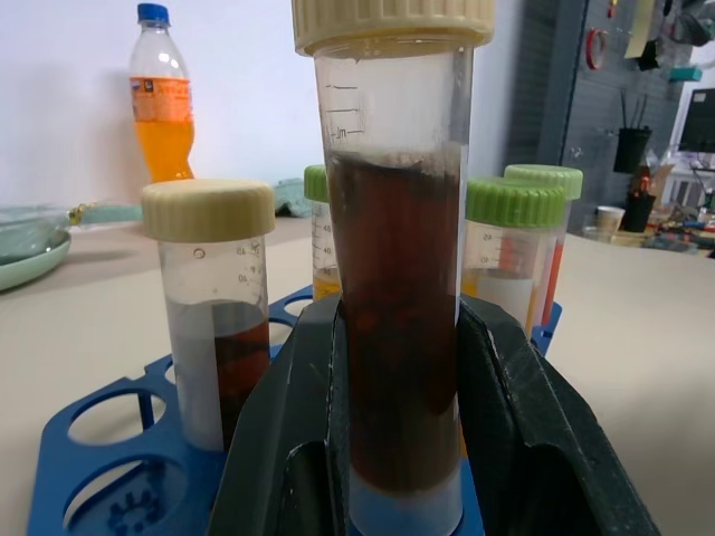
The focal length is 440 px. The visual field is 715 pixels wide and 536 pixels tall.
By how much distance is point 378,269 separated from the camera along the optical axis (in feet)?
0.25

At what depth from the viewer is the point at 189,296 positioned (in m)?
0.12

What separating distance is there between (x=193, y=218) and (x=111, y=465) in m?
0.08

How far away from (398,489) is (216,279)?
69mm

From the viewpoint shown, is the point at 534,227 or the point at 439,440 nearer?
the point at 439,440

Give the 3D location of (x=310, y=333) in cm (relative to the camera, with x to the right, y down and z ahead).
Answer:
(-0.9, 1.1, 7.8)

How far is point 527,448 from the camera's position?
0.187 ft

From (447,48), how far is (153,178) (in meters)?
0.54

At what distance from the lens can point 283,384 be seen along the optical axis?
0.217ft

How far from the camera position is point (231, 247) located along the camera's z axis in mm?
116

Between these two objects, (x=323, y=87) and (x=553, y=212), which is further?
(x=553, y=212)

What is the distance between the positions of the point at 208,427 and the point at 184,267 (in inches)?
1.91

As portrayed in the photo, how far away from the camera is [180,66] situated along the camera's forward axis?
49.7cm

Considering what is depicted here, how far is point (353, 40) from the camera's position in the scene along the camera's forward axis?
66 mm

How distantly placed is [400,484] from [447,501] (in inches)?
0.55

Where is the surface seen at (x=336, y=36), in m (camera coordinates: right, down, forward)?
(-0.003, -0.035, 0.065)

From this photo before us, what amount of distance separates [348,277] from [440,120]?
3.2 cm

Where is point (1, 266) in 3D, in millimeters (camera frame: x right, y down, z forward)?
(-309, -5, 377)

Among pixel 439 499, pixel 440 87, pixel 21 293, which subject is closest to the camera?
pixel 440 87

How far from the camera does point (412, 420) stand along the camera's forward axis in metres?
0.09

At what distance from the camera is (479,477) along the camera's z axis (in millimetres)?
71

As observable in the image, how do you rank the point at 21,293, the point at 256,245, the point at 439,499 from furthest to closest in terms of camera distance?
the point at 21,293
the point at 256,245
the point at 439,499

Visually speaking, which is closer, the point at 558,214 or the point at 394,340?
the point at 394,340
